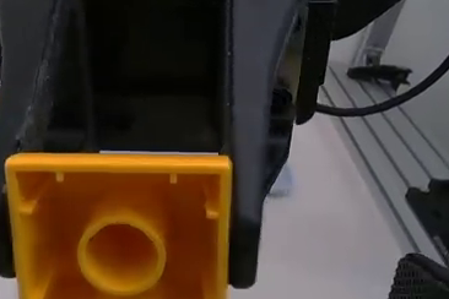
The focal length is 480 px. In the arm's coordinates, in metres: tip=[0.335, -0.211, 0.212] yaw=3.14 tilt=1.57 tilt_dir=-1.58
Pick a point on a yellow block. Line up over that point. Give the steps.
Yellow block: at (124, 163)
Where the gripper would land: below the picture
Error right in the picture: about -0.009 m
Error up in the picture: about -0.015 m (as if seen from straight overhead; perspective puts the point's pixel above the landing spot)
Picture right, in the arm's axes = (cos(yaw), sin(yaw)) = (cos(3.14), sin(3.14)) = (-1.000, 0.002)
Picture up, in the arm's axes = (-sin(yaw), cos(yaw)) = (-0.002, -1.000)
Move = error right * picture right + error up * picture up = -0.009 * (-1.000, 0.002) + (-0.015) * (-0.002, -1.000) = (0.009, 0.015) m
Goal = tip + move = (0.335, -0.211) + (0.009, 0.015) = (0.344, -0.196) m
Length of the move = sqrt(0.009^2 + 0.015^2) = 0.017 m
Already lined up (within 0.02 m)? 0.017 < 0.02, so yes
